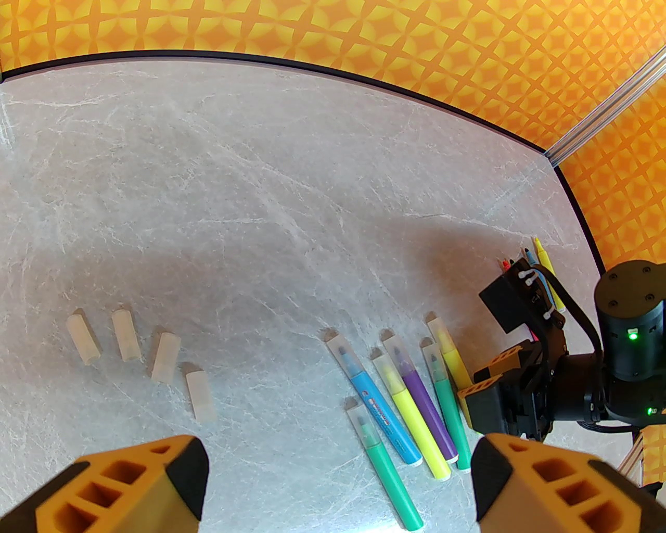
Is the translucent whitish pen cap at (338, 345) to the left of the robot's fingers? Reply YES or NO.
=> NO.
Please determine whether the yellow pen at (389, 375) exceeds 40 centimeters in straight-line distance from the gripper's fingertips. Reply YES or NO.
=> NO.
